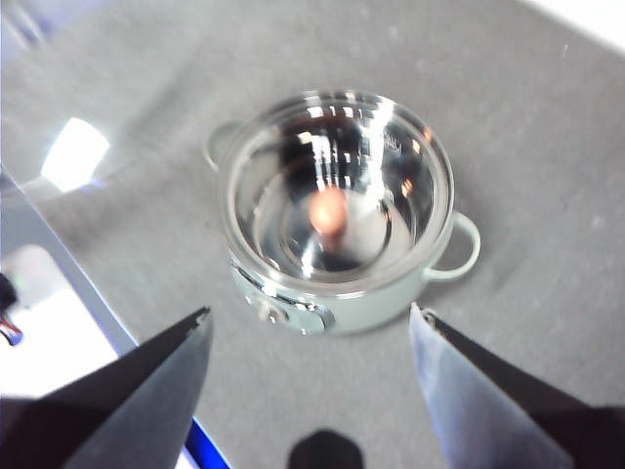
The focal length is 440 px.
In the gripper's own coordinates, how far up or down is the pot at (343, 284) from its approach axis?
Down: 0.112 m.

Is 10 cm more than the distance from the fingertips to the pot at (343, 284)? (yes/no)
No.

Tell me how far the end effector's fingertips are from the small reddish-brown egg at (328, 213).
About 0.345 m.

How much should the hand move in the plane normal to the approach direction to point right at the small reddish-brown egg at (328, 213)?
Right: 0.010 m, then down: 0.080 m.

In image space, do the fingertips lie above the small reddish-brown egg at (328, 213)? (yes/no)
No.

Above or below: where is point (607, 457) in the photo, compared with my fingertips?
Below.

